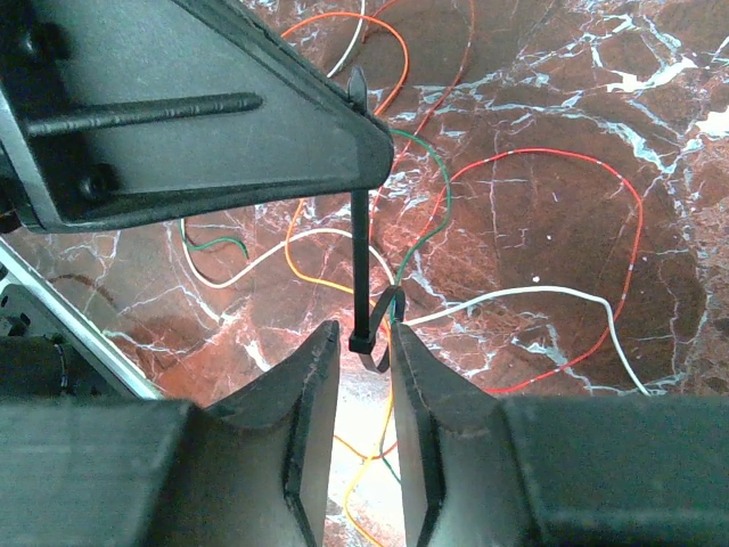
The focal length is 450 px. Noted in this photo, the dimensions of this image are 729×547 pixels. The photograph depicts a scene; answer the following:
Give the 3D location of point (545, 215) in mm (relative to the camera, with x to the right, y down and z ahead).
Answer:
(100, -34, 253)

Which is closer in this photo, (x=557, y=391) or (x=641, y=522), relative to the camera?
(x=641, y=522)

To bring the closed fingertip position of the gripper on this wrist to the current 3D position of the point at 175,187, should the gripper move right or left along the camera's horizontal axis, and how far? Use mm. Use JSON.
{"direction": "left", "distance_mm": 42}

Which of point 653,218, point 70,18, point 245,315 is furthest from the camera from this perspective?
point 245,315

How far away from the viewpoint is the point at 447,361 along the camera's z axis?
0.261m

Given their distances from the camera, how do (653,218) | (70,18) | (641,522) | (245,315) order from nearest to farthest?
(641,522) → (70,18) → (653,218) → (245,315)

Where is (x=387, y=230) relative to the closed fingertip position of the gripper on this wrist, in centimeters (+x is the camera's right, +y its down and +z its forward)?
(1.8, -4.7, 13.7)

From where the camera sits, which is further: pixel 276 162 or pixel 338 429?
pixel 338 429

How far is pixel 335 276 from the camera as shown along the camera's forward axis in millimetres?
295

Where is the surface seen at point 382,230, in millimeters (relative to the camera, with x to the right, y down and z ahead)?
(9, -29, 287)

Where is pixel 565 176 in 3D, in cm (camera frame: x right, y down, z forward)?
(11.2, -5.7, 25.2)

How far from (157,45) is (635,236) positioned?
23.5 centimetres

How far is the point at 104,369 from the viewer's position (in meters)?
0.350

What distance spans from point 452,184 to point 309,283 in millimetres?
113

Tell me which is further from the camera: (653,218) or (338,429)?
(338,429)

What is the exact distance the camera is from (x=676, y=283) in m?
0.225

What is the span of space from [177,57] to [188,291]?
26.5 cm

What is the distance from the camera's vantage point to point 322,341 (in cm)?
12.0

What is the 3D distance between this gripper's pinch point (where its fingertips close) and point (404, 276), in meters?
0.133

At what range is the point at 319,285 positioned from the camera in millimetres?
298

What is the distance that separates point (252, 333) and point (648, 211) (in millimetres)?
253

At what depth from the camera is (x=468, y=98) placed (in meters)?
0.279

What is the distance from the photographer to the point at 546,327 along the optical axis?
244mm

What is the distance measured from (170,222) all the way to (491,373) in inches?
10.50

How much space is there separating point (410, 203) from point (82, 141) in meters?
0.203

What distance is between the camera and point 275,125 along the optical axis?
0.104m

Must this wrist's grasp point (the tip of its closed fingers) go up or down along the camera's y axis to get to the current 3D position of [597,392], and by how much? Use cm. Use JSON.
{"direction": "down", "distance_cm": 4.2}
